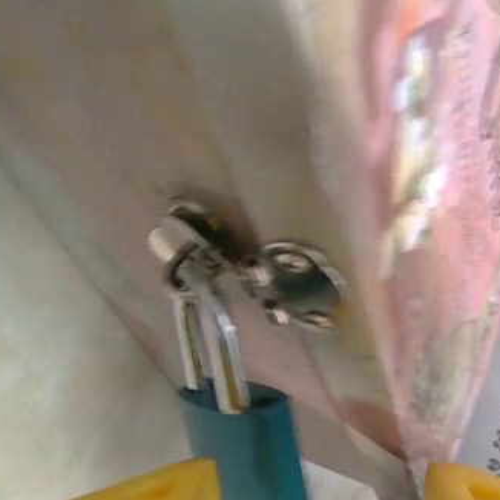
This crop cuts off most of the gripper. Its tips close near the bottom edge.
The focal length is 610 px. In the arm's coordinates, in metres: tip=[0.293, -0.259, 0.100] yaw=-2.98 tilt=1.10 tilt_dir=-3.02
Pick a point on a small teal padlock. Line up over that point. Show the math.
Small teal padlock: at (243, 451)
Spot straight below the gripper: (273, 472)
Offset right in the picture ≈ -0.001 m
Offset up in the picture ≈ 0.003 m
Picture right, in the arm's axes = (cos(yaw), sin(yaw)) = (cos(-2.98), sin(-2.98)) = (-0.987, -0.161)
Picture up, in the arm's axes = (-sin(yaw), cos(yaw)) = (0.161, -0.987)
Move = offset right × picture right + offset up × picture up = -0.001 × (-0.987, -0.161) + 0.003 × (0.161, -0.987) = (0.001, -0.003) m
Target = tip + move = (0.293, -0.259) + (0.001, -0.003) = (0.294, -0.262) m
Length of the move = √(0.001² + (-0.003)²) = 0.003 m
Lined up to begin with (within 0.02 m)? 0.003 < 0.02, so yes
